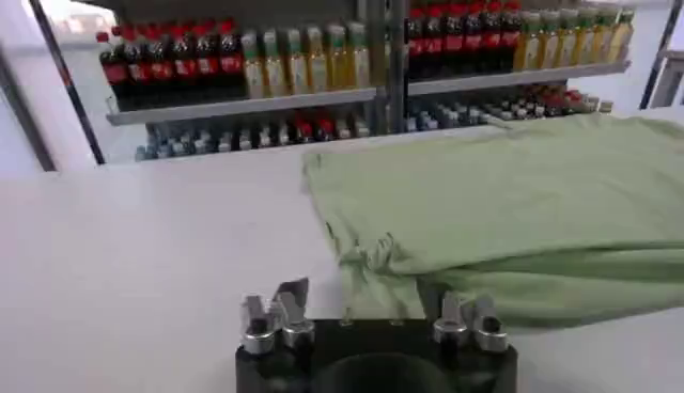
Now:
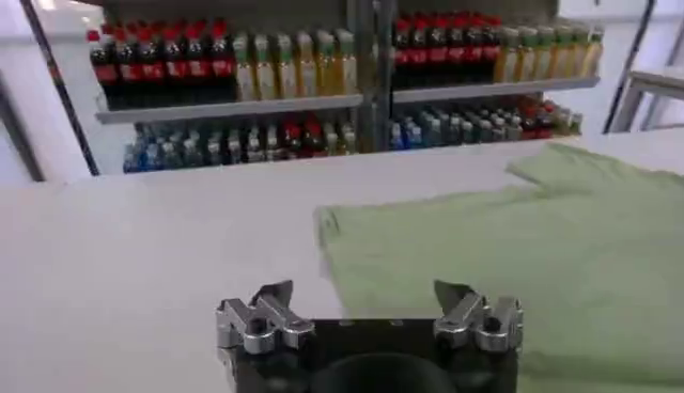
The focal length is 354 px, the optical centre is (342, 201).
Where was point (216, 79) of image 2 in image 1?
[225, 77]
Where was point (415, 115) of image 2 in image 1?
[431, 110]
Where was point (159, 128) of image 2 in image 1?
[171, 130]
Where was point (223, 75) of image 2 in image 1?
[232, 72]
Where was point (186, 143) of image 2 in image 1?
[197, 143]
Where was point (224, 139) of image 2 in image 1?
[236, 138]
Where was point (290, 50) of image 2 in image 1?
[299, 44]
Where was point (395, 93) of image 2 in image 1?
[410, 85]
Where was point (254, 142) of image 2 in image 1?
[266, 140]
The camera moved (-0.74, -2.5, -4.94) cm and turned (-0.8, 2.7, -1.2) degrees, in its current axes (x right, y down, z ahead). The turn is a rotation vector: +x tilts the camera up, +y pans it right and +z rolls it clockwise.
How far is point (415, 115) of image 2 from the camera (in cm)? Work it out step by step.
Match in image 1: (431, 110)
Lens distortion: small
With the camera's turn undone = (431, 110) rotated by (0.8, -2.7, 1.2) degrees = (416, 107)
Shift in y = 107 - 115 = -8 px, too small to triangulate
Estimated depth: about 151.8 cm
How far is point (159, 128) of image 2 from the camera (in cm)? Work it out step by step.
Match in image 1: (171, 130)
Lens distortion: small
With the camera's turn undone = (171, 130) rotated by (0.8, -2.7, 1.2) degrees = (151, 119)
Shift in y = 119 - 128 = -9 px, too small to triangulate
Estimated depth: about 139.7 cm
